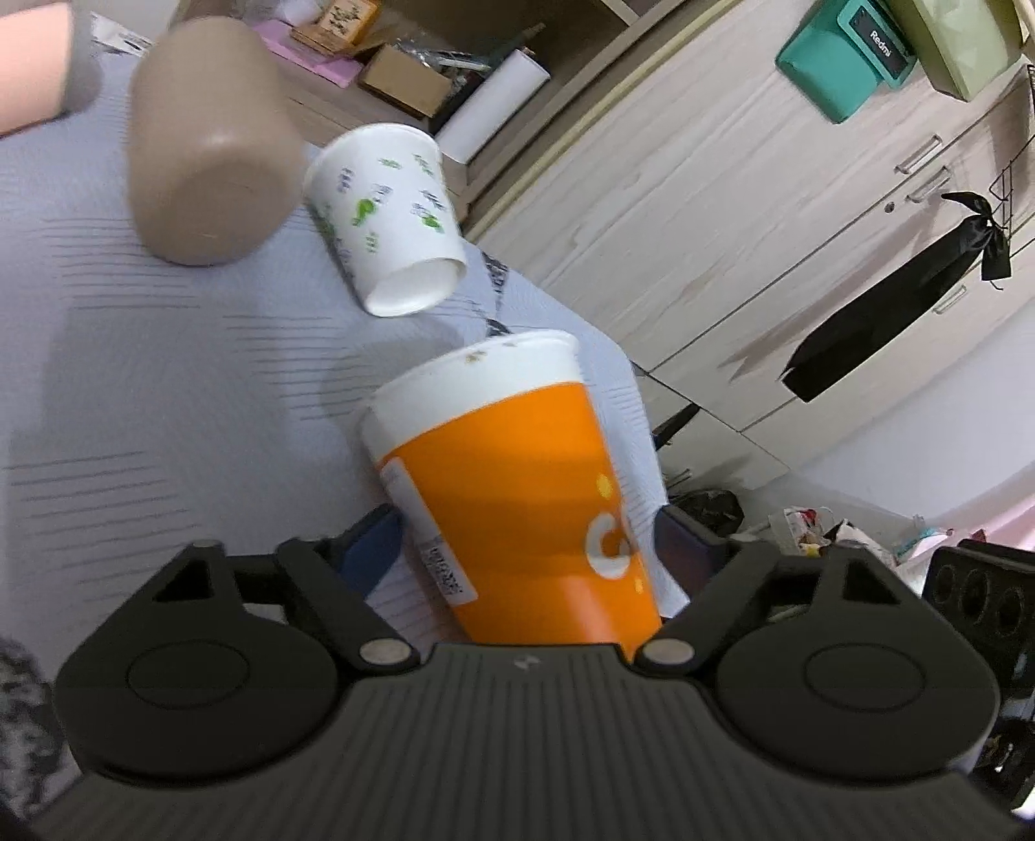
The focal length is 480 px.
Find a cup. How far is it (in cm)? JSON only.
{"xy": [518, 492], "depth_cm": 13.0}
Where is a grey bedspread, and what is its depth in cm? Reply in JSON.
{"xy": [162, 402], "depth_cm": 13.0}
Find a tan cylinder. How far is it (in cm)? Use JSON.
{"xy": [207, 143], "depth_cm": 11.5}
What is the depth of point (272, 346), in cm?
17.5
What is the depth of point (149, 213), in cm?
12.4
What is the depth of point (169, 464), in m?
0.12
